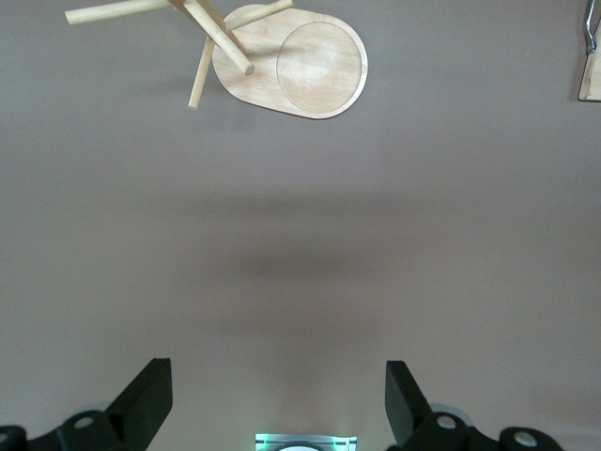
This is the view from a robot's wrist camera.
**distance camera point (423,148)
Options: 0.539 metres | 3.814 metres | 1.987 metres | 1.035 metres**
0.539 metres

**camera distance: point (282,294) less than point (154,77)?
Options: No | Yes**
No

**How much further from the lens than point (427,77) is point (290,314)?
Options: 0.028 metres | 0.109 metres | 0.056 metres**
0.109 metres

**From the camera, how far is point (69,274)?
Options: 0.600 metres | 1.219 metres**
0.600 metres

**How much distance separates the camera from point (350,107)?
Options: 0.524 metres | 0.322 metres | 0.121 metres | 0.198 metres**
0.524 metres

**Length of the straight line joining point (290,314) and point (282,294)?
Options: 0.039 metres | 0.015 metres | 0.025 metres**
0.039 metres

